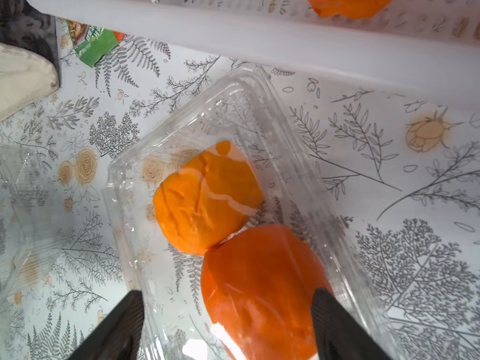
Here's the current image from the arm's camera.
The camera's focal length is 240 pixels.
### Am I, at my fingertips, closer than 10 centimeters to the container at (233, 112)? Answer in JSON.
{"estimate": false}

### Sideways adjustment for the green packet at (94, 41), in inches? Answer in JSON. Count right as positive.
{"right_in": -5.9}

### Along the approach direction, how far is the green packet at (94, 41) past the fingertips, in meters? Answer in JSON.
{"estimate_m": 0.240}

